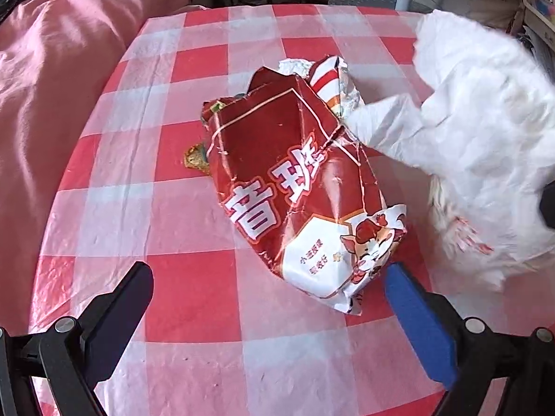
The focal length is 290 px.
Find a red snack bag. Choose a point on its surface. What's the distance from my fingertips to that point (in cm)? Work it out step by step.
Where the fingertips would meet: pixel (266, 259), depth ~ 13.1 cm
Red snack bag: pixel (298, 179), depth ~ 13.9 cm
Ahead = object depth - fingertip depth = 13.9 - 13.1 = 0.8 cm
Right of the fingertips ~ 1.5 cm
Down from the fingertips ~ -3.7 cm
Distance = sqrt(ahead**2 + right**2 + down**2) = sqrt(0.8**2 + 1.5**2 + (-3.7)**2) = 4.1 cm
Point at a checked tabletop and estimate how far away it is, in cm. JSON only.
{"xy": [194, 207], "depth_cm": 18.4}
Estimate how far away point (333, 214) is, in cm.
12.5
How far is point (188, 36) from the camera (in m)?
0.30
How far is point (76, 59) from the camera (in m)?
0.26
